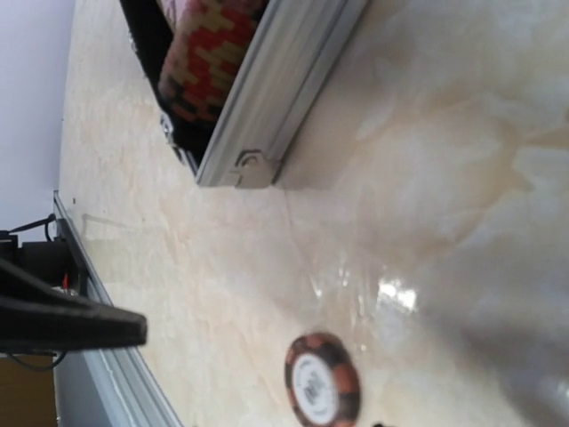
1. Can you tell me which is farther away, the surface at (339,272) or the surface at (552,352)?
the surface at (339,272)
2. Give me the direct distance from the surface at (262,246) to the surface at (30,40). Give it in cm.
65.3 cm
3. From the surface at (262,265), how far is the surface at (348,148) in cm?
7.0 cm
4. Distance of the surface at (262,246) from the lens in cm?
19.4 cm
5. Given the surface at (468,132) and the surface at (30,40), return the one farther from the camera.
the surface at (30,40)
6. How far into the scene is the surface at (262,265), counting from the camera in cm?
19.4 cm
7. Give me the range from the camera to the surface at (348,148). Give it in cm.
14.9 cm
